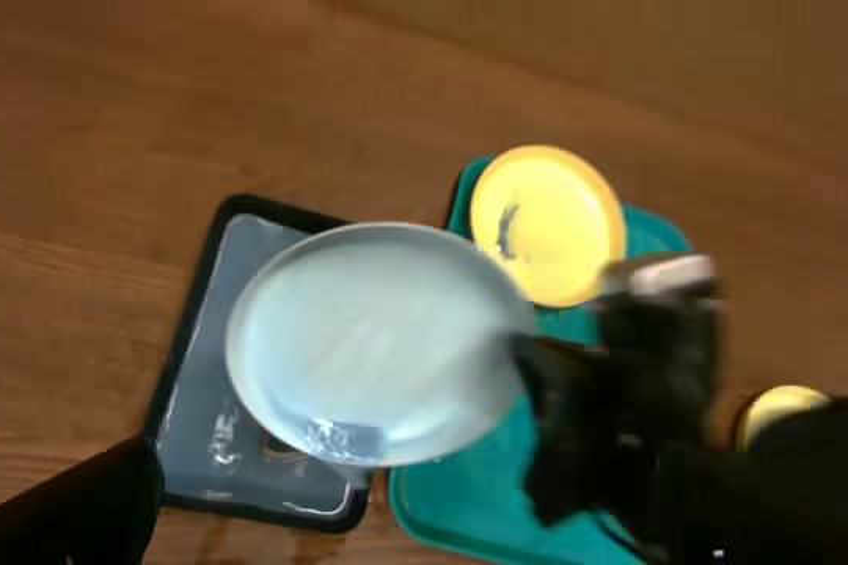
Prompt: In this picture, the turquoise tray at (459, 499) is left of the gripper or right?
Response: From what I can see, right.

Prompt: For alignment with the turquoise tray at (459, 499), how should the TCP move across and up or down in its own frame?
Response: Go 45 mm to the right and 312 mm down.

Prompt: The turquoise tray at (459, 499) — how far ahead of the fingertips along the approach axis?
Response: The turquoise tray at (459, 499): 263 mm.

